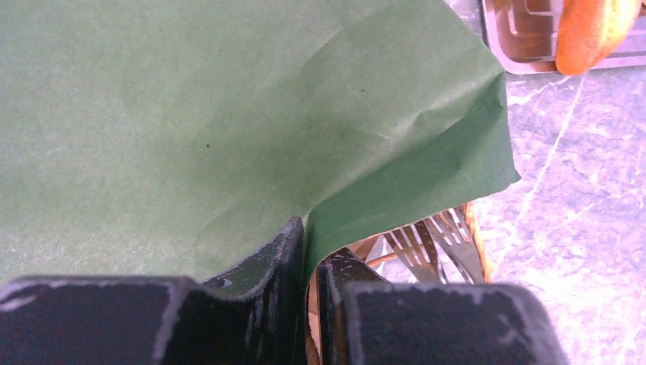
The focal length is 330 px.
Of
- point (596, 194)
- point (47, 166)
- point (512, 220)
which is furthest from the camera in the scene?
point (596, 194)

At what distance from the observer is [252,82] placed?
0.223 m

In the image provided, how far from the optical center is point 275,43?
0.734 feet

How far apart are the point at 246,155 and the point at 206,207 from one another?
44 millimetres

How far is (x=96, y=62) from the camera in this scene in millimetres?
205

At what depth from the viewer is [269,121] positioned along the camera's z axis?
0.224 meters

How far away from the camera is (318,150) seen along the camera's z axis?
0.224m

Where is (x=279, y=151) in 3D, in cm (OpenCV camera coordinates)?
(-2.9, -2.3, 22.5)

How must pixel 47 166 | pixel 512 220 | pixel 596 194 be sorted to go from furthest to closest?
pixel 596 194 > pixel 512 220 > pixel 47 166

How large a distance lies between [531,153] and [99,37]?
39.1 centimetres

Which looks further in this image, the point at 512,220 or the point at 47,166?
the point at 512,220

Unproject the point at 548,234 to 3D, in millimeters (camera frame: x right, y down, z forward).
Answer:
(243, 54, 349)

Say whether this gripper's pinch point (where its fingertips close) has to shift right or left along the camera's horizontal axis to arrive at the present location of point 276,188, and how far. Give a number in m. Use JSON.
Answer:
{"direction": "left", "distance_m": 0.025}

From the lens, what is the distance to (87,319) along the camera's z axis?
0.102ft

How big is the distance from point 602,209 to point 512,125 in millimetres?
159

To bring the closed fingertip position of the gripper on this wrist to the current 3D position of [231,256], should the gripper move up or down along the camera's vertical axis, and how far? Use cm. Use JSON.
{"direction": "down", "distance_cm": 3.1}

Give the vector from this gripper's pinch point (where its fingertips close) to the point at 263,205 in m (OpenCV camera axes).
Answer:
(-0.033, -0.003, 0.075)

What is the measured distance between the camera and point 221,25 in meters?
0.219

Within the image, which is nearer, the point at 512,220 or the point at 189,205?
the point at 189,205

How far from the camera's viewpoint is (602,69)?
0.379 m

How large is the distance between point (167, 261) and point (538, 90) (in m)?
0.389

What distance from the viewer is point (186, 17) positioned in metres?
0.217

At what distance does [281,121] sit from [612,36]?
12.79 inches

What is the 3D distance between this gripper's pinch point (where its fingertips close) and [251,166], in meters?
0.091

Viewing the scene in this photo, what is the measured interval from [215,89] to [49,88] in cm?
9.9

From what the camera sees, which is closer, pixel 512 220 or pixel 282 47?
pixel 282 47

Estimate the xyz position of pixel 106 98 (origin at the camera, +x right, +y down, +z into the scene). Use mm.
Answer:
(-137, -55, 206)
